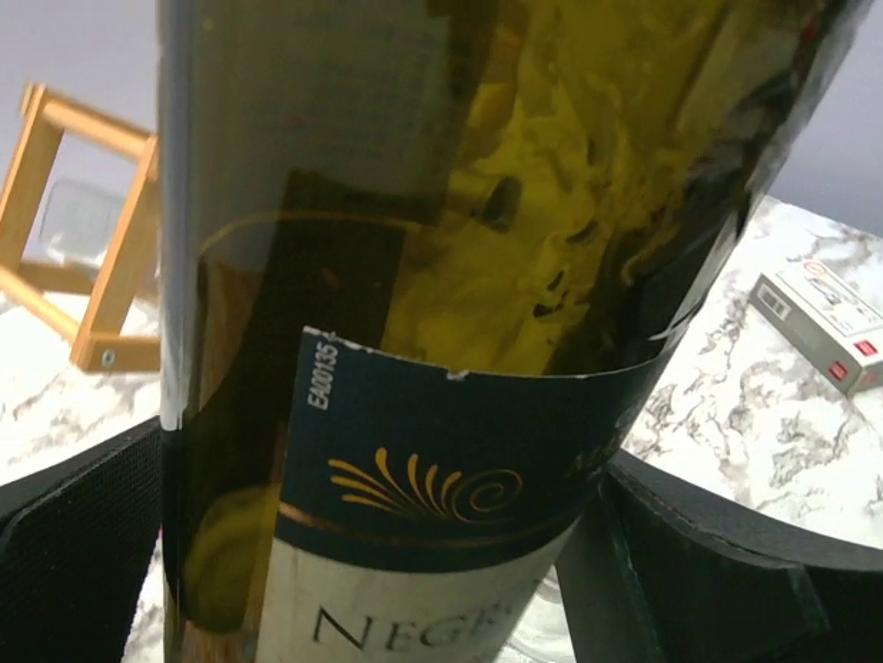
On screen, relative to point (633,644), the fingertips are higher.
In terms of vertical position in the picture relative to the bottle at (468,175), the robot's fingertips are further down.
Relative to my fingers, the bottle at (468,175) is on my right.
